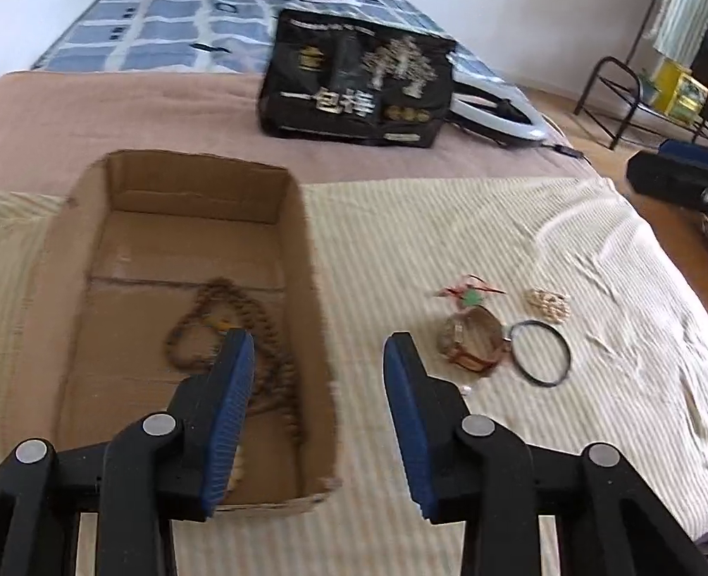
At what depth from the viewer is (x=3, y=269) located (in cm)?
26.5

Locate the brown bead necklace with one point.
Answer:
[264,332]

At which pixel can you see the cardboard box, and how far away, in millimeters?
(61,282), 244 millimeters

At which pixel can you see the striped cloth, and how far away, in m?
(456,225), 0.456 m

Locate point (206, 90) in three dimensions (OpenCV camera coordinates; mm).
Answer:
(-197, -264, 519)

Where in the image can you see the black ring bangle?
(540, 364)

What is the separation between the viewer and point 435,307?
373mm

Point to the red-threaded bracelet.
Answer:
(471,345)

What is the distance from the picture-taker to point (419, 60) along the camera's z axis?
0.478 metres

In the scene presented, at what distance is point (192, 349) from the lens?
0.283 meters

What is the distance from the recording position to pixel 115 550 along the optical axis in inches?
1.89

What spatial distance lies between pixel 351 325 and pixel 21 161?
380 mm

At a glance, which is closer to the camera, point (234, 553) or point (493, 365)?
point (234, 553)

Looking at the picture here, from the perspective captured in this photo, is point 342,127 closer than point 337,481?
No

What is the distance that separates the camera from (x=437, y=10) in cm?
158.6

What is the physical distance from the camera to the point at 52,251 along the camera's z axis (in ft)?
0.762

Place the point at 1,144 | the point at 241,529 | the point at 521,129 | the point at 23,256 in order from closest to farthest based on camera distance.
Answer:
the point at 241,529 → the point at 23,256 → the point at 1,144 → the point at 521,129

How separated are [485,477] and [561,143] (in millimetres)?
809

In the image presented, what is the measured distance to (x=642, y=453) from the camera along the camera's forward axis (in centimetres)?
32.1

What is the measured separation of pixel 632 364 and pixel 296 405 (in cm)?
35.4

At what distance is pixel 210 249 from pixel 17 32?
0.541 m

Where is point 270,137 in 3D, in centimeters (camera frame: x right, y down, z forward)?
(-9.8, -17.6, 48.3)
